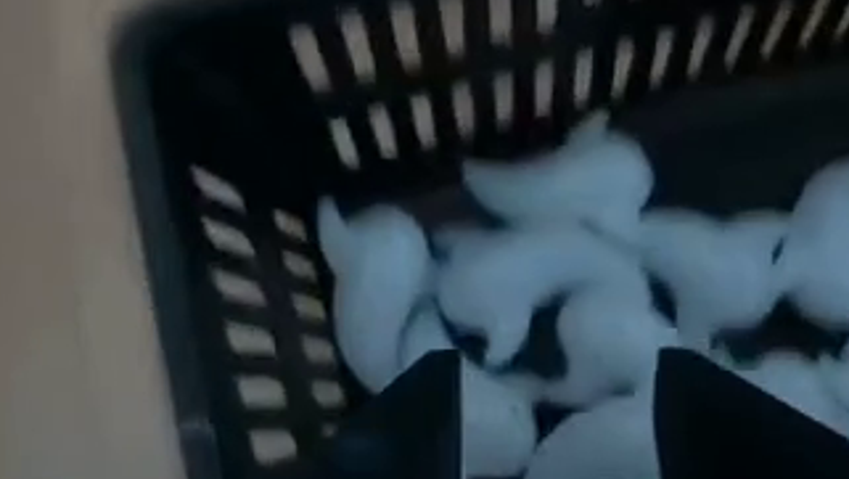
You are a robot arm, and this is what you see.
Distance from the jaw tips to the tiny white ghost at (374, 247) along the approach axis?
29 millimetres

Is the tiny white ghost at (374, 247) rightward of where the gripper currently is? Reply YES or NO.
NO

